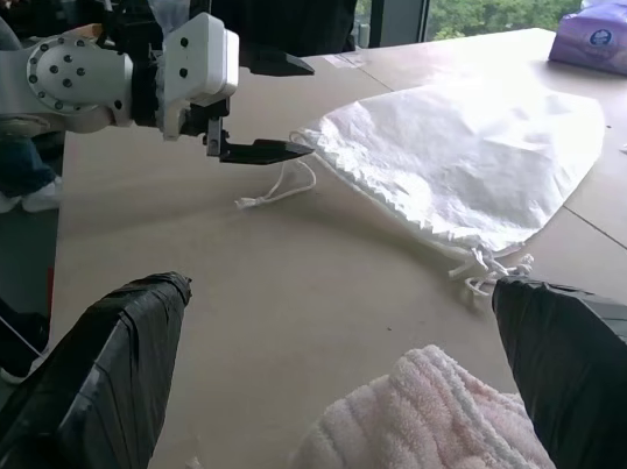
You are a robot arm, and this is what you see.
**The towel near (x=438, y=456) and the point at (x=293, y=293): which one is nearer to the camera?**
The towel near (x=438, y=456).

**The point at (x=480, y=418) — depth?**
19.4 cm.

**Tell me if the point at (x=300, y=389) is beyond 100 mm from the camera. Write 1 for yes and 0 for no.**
1

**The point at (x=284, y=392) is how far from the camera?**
23.4 cm.

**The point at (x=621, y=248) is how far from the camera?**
32.8 cm.

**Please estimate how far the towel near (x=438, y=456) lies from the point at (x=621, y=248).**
23.8 cm.

